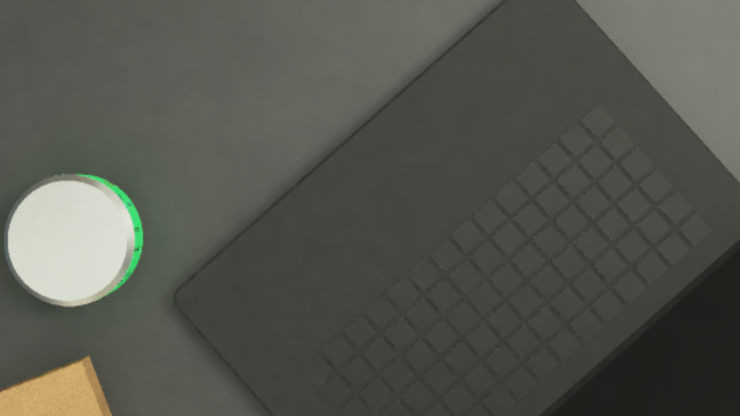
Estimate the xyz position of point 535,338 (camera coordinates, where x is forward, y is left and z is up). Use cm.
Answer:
(62.7, -10.8, -8.5)

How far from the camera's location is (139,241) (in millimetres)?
610

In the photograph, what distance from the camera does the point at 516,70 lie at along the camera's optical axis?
62.2 cm

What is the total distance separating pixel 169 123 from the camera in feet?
2.046

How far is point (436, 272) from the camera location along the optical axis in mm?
622

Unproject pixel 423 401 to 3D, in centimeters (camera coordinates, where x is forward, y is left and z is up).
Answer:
(62.4, -3.5, -12.7)

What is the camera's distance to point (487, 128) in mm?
622

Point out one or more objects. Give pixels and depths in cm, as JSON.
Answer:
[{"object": "can", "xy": [73, 238], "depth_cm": 58.8}]

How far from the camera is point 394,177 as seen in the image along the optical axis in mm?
620

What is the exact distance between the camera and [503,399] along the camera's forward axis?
24.68 inches

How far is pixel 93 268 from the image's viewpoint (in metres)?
0.589
